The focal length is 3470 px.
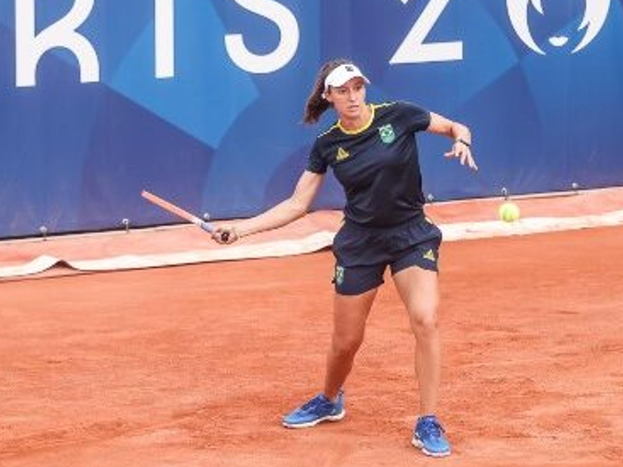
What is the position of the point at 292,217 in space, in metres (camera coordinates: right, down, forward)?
(-0.10, -0.08, 17.66)

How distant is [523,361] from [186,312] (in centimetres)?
430

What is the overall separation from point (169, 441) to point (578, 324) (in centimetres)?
605

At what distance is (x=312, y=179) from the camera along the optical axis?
57.9 ft

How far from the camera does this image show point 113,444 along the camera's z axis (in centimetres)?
1725

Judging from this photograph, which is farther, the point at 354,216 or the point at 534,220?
the point at 534,220

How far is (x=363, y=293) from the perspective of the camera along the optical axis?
17245 mm

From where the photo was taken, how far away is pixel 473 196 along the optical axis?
3174 centimetres

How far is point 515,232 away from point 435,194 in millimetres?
1030

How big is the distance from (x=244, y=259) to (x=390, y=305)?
177 inches

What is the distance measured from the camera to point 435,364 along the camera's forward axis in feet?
54.8

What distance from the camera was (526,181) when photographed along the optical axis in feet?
106

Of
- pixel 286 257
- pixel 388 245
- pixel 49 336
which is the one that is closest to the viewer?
pixel 388 245

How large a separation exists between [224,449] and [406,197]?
5.05 ft

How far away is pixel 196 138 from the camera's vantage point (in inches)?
1159

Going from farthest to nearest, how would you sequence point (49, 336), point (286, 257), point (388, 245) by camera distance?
point (286, 257) > point (49, 336) > point (388, 245)

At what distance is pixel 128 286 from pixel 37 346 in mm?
4404

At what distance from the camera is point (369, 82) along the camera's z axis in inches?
799

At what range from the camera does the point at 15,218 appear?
28.1m

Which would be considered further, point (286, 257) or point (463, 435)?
point (286, 257)

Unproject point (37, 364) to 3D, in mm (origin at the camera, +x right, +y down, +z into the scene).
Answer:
(-1675, 803, 21179)

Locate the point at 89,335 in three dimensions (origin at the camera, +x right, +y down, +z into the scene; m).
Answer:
(-1.47, 0.68, 22.90)

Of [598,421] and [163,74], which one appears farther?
[163,74]
